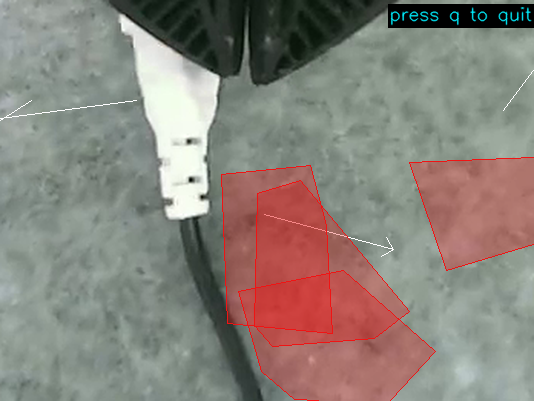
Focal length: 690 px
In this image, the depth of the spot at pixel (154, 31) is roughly 4in.
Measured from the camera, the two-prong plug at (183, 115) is 5in away.
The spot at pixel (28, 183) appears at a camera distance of 5in.
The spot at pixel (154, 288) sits 5in from the camera.
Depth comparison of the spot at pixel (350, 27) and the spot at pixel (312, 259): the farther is the spot at pixel (312, 259).
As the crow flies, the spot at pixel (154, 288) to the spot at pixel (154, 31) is 2in.
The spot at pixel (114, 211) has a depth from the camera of 5in.
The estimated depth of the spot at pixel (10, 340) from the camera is 5in.
